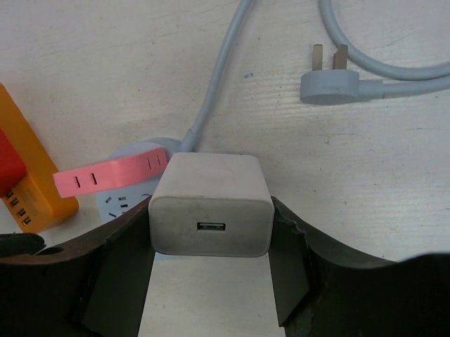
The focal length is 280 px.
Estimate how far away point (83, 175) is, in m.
0.17
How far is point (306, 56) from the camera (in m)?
0.20
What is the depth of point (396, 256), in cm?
20.5
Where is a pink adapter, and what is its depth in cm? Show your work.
Location: (122, 171)
Endpoints: (108, 160), (115, 188)
Size in pixels = √((115 − 108)² + (188 − 160)²) = 29 px
Physical size ≈ 1.7 cm
Depth = focal length × physical size ÷ size in pixels = 280 × 1.7 ÷ 29 = 16.4 cm
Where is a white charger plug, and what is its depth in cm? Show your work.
Location: (211, 206)
Endpoints: (150, 202), (273, 206)
Size in pixels = √((273 − 150)² + (206 − 202)²) = 123 px
Physical size ≈ 5.1 cm
Depth = focal length × physical size ÷ size in pixels = 280 × 5.1 ÷ 123 = 11.6 cm
